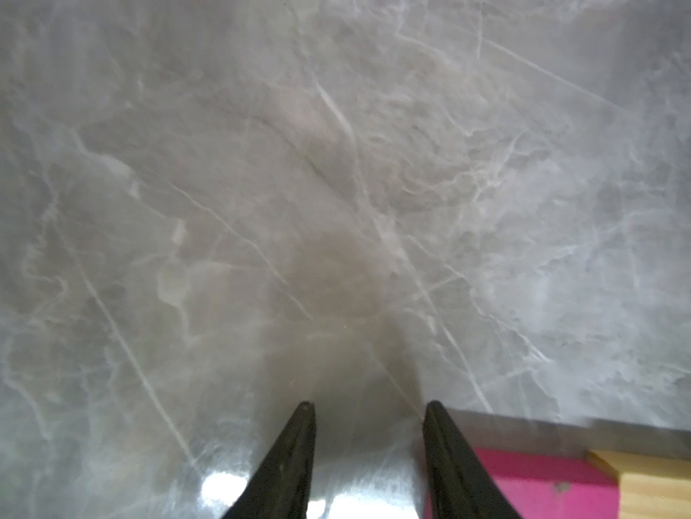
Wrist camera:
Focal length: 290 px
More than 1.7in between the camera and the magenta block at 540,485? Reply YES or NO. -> YES.
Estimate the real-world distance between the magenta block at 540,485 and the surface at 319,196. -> 4.5in.
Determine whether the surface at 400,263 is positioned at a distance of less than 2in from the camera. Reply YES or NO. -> NO.
